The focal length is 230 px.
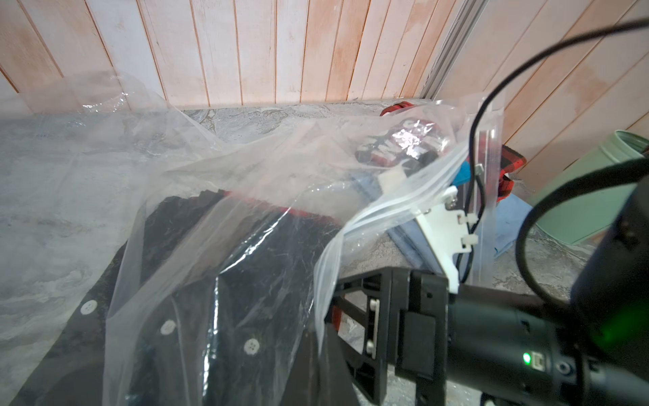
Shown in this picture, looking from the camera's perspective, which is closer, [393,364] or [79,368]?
[393,364]

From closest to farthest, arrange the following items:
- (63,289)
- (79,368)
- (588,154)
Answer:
1. (79,368)
2. (63,289)
3. (588,154)

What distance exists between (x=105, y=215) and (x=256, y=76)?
360 mm

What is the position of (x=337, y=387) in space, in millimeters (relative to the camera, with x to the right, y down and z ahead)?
(5, 47, 63)

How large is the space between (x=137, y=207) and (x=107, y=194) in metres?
0.046

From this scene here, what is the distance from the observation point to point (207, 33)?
0.403 metres

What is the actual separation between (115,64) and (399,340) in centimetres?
55.2

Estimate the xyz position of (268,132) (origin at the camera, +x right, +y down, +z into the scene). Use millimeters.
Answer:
(-99, -135, 441)

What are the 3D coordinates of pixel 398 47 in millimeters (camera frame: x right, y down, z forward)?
(200, -376, 574)

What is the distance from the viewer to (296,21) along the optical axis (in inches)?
17.53

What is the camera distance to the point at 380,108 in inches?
22.86

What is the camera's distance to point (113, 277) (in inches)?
8.03

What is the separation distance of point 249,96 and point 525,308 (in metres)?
0.546

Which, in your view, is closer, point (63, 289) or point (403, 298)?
point (403, 298)

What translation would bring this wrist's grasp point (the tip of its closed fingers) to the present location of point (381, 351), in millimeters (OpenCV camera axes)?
(34, 23, 28)

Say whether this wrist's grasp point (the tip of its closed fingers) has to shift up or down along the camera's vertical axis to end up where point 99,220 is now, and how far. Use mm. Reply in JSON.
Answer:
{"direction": "up", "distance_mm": 35}

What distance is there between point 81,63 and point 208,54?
0.193 meters

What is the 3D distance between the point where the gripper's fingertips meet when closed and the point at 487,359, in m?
0.095

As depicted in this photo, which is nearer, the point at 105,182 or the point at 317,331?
the point at 317,331

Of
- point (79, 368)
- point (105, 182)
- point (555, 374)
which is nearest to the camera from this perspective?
point (555, 374)

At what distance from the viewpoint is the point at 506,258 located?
0.356 metres

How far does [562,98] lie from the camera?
1.516 feet

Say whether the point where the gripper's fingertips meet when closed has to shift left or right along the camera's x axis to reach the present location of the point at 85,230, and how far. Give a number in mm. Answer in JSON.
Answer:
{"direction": "left", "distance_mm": 280}

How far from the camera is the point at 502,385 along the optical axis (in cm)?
11.6

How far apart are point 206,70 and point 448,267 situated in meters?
0.509

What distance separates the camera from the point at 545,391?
0.360ft

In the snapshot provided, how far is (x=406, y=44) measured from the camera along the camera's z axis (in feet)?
1.891
